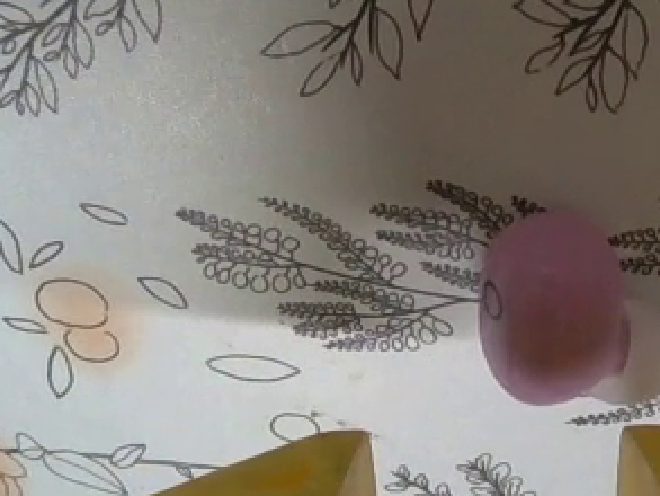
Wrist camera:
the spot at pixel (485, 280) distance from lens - 98 mm
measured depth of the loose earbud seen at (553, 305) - 92 mm
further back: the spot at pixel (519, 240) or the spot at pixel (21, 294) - The spot at pixel (21, 294)
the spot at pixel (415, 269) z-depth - 104 mm
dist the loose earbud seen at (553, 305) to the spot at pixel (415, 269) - 18 mm
